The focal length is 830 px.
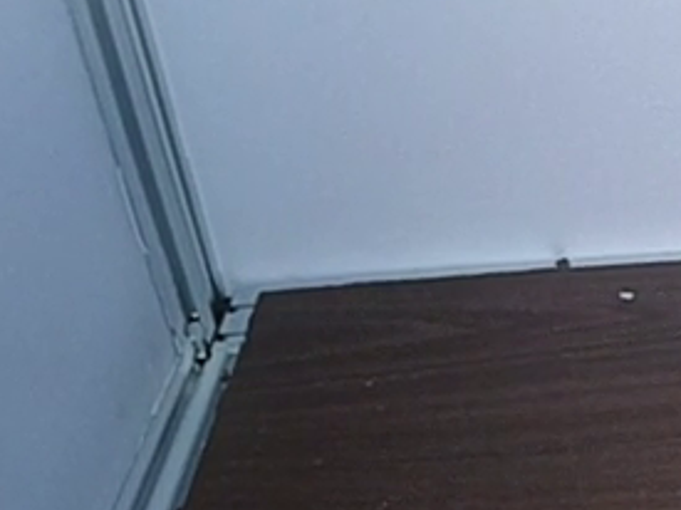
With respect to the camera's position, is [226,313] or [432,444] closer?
[432,444]

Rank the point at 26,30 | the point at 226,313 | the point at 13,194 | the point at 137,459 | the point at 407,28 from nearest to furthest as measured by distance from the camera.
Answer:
the point at 13,194 < the point at 26,30 < the point at 137,459 < the point at 407,28 < the point at 226,313

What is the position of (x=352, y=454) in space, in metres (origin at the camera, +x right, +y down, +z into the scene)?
(0.006, 0.084, 0.347)

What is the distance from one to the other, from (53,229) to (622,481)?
271 mm

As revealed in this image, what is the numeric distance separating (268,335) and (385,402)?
3.56 inches

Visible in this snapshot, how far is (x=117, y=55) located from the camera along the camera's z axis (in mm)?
437

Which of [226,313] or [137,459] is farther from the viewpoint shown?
[226,313]

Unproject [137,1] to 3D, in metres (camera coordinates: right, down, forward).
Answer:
(-0.109, -0.141, 0.437)

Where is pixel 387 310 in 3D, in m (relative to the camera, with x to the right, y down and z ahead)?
(0.025, 0.029, 0.442)

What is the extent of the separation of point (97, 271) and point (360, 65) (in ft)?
0.578

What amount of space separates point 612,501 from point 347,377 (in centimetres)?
14.5

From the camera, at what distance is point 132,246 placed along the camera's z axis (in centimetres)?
45.3

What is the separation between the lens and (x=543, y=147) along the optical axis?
0.452 metres

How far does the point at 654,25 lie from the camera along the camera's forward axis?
1.342ft

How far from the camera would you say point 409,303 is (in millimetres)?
444

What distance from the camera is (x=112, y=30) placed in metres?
0.431

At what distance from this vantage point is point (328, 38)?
17.31 inches

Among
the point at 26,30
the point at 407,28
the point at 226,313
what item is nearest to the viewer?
the point at 26,30

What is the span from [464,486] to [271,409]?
10.5 centimetres

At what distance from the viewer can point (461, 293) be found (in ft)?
1.456

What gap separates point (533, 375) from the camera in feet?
1.227

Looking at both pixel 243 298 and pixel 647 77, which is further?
pixel 243 298

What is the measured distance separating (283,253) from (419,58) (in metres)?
0.149
